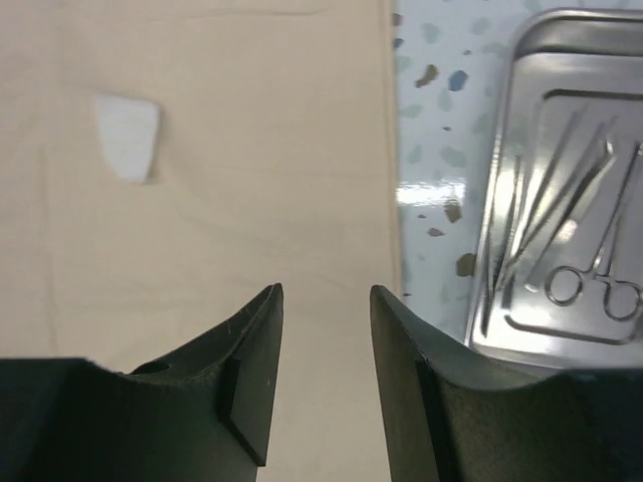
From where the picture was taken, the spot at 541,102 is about 10.8 inches away.
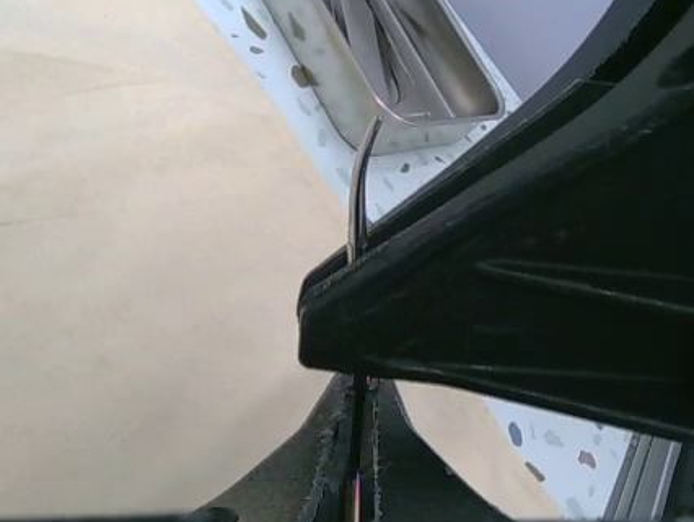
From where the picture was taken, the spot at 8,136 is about 11.2 inches away.
